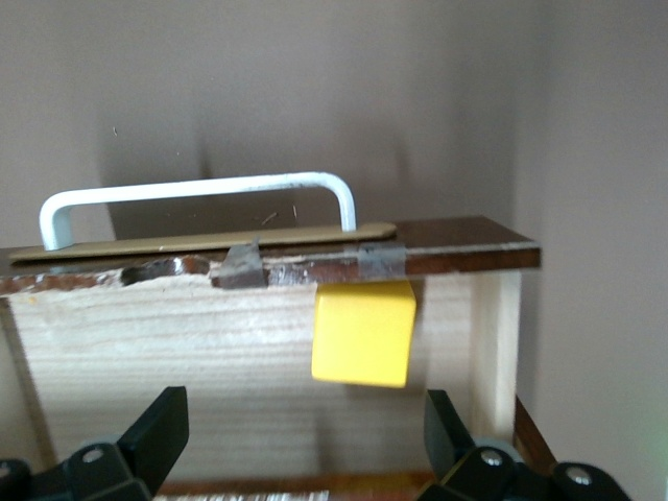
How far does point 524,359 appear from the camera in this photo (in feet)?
1.289

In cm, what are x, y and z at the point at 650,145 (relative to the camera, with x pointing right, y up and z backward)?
(26.0, 8.8, -33.1)

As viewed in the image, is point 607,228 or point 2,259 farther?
point 607,228

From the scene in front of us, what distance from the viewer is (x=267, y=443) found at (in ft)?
0.929

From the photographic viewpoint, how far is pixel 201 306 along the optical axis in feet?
0.836

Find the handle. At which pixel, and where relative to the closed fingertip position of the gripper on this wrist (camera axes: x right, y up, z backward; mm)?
(199, 190), offset (-58, 91, -41)

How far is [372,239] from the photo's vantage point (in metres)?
0.197

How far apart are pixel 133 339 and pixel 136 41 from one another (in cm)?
23.9

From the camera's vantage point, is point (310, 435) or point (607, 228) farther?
point (607, 228)

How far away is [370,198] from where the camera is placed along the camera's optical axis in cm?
35.4

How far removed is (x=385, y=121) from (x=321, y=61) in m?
0.070

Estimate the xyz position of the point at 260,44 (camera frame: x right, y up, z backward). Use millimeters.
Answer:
(-61, 167, -322)

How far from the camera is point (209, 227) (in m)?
0.368

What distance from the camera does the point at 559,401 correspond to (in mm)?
404

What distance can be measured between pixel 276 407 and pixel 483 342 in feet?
0.473

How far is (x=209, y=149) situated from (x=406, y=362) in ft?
0.821

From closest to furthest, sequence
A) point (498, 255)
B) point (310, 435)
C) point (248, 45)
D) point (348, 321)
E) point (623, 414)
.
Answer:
point (498, 255)
point (348, 321)
point (310, 435)
point (248, 45)
point (623, 414)

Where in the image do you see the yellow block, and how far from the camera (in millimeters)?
(362, 334), 199 millimeters

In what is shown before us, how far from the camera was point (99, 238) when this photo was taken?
1.232ft
